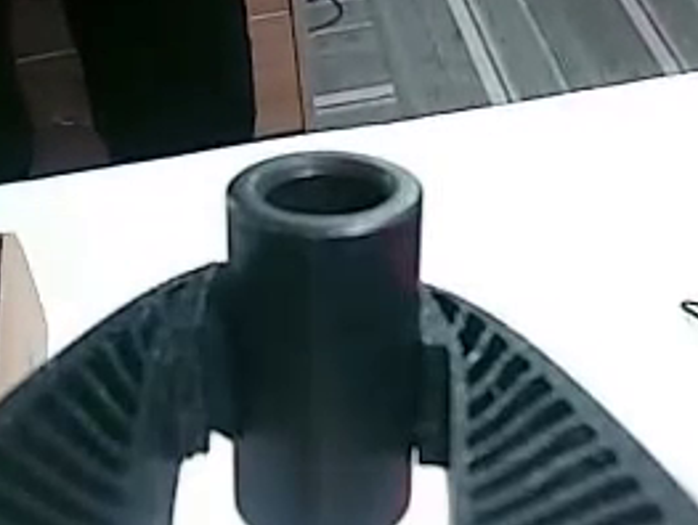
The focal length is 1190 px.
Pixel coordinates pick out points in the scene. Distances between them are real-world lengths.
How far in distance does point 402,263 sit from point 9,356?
0.250m

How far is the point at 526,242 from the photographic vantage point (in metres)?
0.434

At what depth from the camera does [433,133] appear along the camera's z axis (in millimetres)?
473

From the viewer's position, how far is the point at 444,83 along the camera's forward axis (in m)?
1.458

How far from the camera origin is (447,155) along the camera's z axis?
0.466 meters

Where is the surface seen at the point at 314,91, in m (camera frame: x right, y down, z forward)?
(-0.043, -0.212, 1.470)

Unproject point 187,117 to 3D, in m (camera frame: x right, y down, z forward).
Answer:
(-0.141, -0.126, 1.036)

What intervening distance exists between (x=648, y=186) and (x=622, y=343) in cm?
7.3

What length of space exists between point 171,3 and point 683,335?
0.640 m

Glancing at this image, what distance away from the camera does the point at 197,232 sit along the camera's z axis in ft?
1.477

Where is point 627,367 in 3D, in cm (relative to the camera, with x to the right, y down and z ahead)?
(9.2, 3.4, 39.8)

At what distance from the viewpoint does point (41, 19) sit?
1.178m

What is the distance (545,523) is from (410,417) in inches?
1.73

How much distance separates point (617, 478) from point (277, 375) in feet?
0.147

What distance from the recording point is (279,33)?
1.270 metres

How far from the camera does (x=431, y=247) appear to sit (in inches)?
17.18

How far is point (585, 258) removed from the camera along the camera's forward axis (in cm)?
42.7

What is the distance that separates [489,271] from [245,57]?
66.5cm
